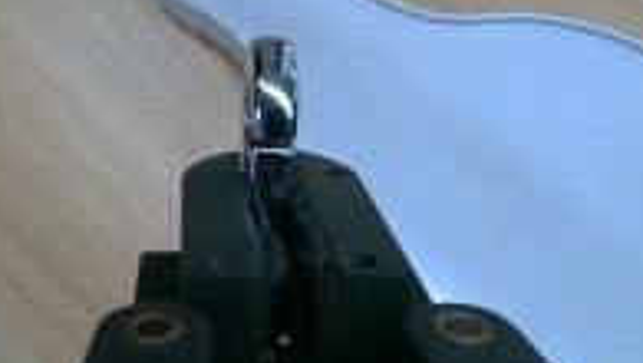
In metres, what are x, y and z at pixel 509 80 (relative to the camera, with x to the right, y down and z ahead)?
(0.059, -0.032, 0.242)

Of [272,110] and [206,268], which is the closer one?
[206,268]

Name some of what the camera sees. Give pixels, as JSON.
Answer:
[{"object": "small shiny metal ring", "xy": [272, 100]}]

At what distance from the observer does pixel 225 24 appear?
0.237 metres

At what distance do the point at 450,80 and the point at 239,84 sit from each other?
0.069 meters

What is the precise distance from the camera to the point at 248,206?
101 millimetres

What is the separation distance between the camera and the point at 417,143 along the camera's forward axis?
0.764 ft

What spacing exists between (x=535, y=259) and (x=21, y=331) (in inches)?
6.23

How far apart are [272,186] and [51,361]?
0.139 metres

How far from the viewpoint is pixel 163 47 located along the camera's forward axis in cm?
24.5

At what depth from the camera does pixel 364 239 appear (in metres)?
0.086

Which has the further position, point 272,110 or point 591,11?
point 591,11

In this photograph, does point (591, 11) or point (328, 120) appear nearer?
point (328, 120)

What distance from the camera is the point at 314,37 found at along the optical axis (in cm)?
23.9

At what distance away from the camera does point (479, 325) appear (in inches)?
3.01

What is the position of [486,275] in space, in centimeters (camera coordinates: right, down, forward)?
(4.7, 2.8, 22.3)

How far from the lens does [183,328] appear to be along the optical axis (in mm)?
72

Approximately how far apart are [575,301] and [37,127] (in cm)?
17.7
